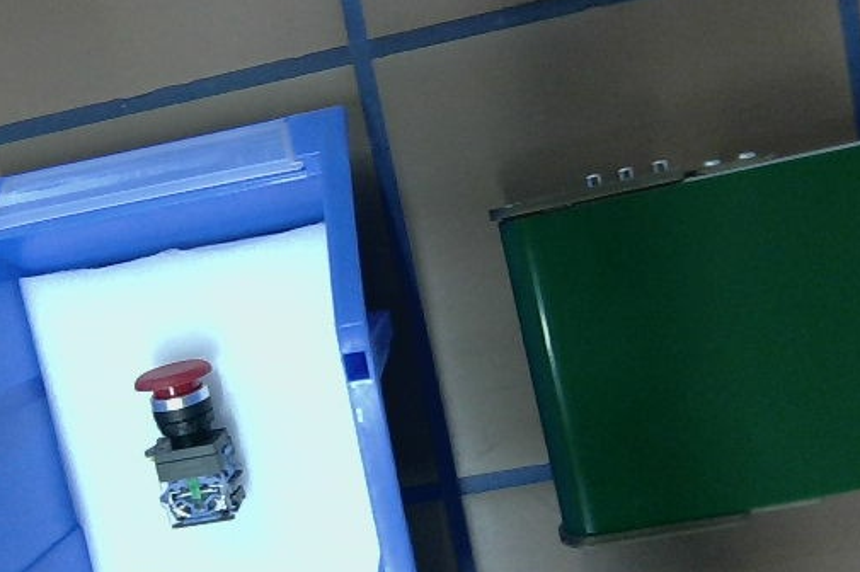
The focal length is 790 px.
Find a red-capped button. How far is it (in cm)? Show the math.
Location: (176, 380)
Endpoints: (137, 389), (209, 371)
Apparent size = √((209 − 137)² + (389 − 371)²) = 74 px
Physical size ≈ 3.5 cm
Depth = focal length × physical size / apparent size = 790 × 3.5 / 74 = 37.4 cm
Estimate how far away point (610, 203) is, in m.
0.341
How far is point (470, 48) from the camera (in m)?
0.406
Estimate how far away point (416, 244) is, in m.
0.420
